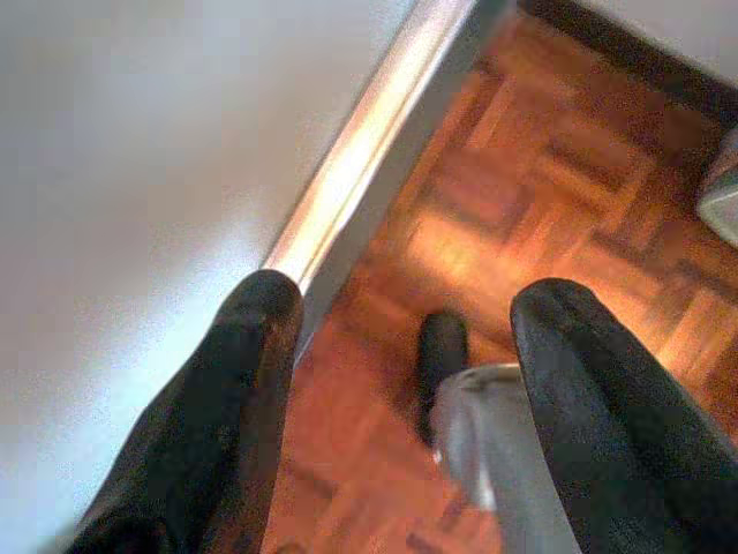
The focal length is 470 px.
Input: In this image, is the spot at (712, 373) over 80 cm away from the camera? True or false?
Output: False.
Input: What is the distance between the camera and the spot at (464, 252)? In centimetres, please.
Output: Close to 65.2 cm.
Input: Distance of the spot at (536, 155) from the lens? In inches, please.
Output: Somewhere near 25.6 in.
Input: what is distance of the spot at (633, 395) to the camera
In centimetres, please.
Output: That's 6.5 cm.
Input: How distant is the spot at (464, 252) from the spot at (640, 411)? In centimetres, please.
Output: Best guess: 59.9 cm.
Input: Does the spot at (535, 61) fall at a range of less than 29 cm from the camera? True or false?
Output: False.
